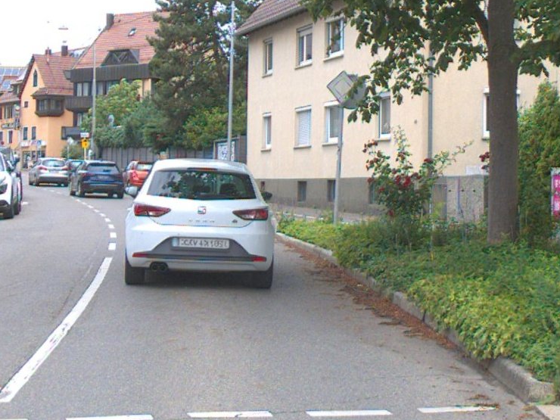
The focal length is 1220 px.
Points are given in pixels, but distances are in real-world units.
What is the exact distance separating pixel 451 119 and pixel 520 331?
89.4 ft

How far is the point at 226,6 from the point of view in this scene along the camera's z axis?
56978mm

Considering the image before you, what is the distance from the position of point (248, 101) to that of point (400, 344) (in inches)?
1857

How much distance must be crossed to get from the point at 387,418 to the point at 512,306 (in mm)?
2293

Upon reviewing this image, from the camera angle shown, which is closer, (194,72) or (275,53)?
(275,53)

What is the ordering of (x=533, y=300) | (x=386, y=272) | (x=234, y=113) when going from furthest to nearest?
1. (x=234, y=113)
2. (x=386, y=272)
3. (x=533, y=300)

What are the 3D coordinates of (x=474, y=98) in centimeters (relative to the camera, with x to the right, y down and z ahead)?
(569, -310, 3568)

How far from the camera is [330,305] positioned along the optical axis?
12719 millimetres

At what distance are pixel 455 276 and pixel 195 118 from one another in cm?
4694

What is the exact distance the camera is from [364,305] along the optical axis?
12674mm

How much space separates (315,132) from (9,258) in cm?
2660

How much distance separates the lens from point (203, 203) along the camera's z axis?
525 inches

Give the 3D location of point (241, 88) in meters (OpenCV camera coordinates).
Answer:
(-1.84, -5.47, 57.82)

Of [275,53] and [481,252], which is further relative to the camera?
[275,53]

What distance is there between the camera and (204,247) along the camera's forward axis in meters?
13.3

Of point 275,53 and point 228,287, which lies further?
point 275,53

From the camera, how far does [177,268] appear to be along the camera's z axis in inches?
524

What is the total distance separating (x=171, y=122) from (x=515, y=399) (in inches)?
2122

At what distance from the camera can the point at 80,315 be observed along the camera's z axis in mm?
11286

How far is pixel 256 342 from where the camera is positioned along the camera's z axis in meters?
9.84

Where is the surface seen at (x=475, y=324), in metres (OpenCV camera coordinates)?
(1.50, 0.83, 9.49)

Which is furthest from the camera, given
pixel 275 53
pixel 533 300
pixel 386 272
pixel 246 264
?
pixel 275 53

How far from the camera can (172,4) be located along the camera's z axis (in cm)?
5786
